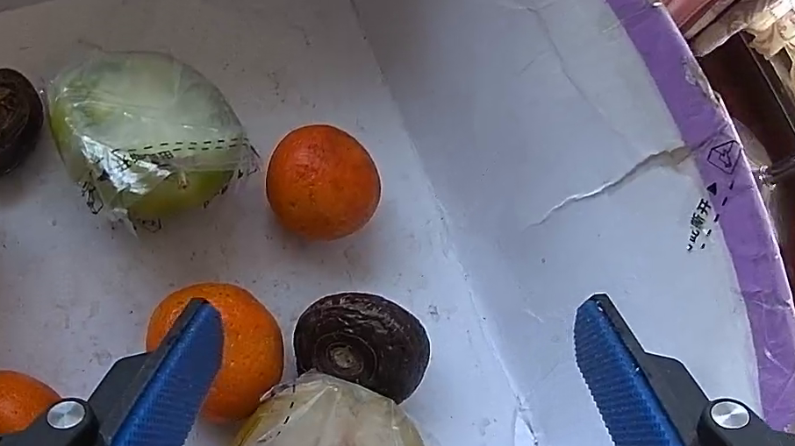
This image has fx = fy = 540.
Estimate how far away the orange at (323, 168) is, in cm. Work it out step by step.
Real size ≈ 3.7 cm
Edge pixels: (323, 124), (323, 239)
Size in the image = 239 − 124 = 115 px
Depth = focal length × real size / size in the image = 540 × 3.7 / 115 = 17.4 cm
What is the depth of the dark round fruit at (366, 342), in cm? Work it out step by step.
Real size ≈ 4.1 cm
Edge pixels: (298, 321), (427, 361)
Size in the image = √((427 − 298)² + (361 − 321)²) = 135 px
Depth = focal length × real size / size in the image = 540 × 4.1 / 135 = 16.4 cm
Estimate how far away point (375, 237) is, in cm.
19.7
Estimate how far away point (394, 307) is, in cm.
15.8
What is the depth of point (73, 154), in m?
0.126
